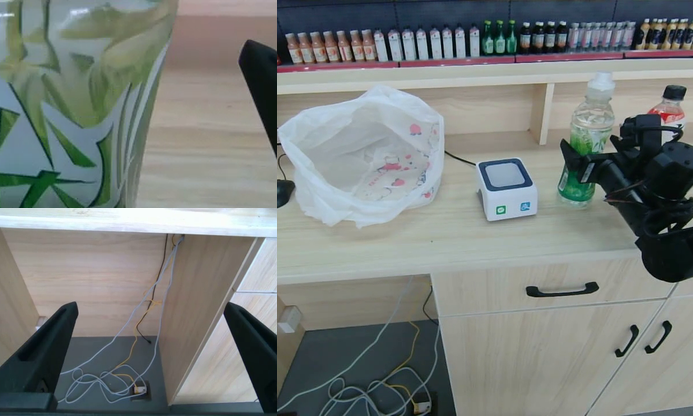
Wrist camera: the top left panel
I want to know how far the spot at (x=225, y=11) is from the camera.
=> The camera is 47.1 centimeters from the spot at (x=225, y=11).
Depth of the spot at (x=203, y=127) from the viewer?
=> Looks like 30.0 centimeters.
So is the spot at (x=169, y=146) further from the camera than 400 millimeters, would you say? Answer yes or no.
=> No
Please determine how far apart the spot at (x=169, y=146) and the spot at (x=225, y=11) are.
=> About 25.5 centimeters apart.
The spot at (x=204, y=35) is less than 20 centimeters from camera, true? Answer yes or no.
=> No
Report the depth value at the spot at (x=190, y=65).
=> 37.4 centimeters or so.
